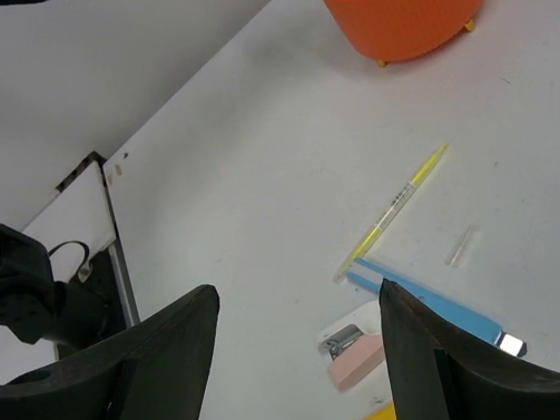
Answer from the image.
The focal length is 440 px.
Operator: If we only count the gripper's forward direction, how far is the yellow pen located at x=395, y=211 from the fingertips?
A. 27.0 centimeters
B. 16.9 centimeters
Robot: B.
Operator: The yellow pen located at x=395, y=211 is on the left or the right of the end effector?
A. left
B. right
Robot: B.
